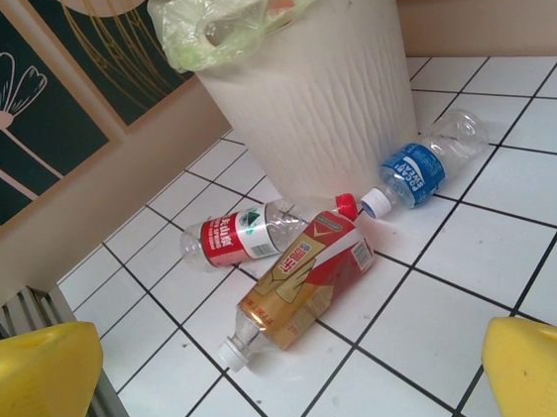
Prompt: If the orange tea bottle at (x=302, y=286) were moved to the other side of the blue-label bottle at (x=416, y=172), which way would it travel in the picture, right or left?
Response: Right

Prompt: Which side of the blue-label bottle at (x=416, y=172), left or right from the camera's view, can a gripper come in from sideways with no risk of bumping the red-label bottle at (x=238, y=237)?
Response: Right

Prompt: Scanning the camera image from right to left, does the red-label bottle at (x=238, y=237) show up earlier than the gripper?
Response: No

